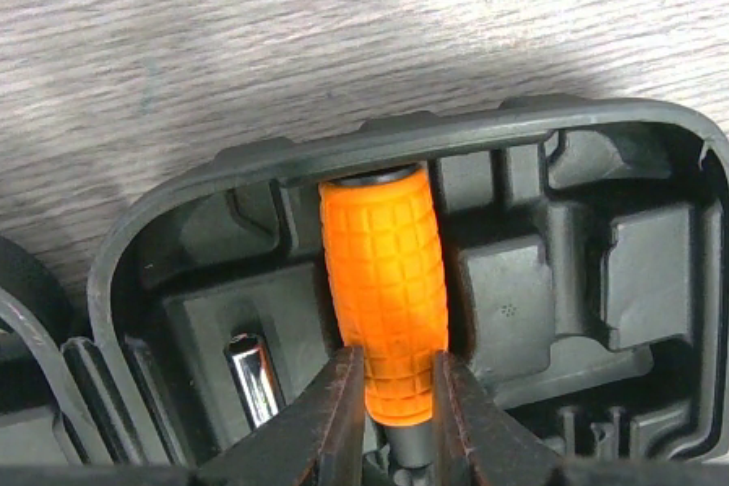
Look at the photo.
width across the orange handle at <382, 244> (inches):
1.0
